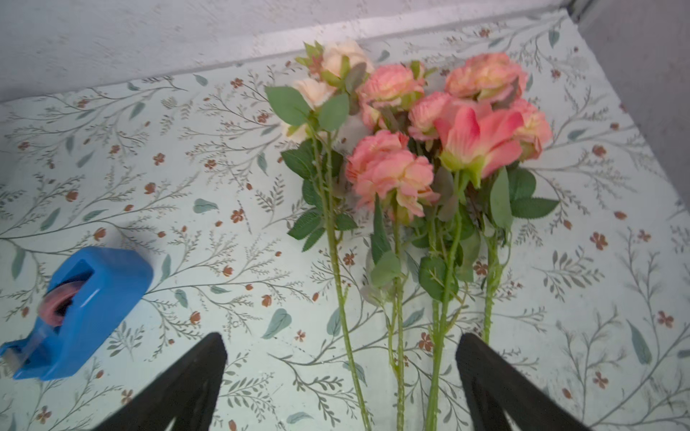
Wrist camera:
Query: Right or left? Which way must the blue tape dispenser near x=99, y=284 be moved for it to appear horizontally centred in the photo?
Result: right
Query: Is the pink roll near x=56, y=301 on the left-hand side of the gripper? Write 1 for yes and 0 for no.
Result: 1
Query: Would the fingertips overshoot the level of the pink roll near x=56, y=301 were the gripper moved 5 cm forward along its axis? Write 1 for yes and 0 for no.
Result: 0
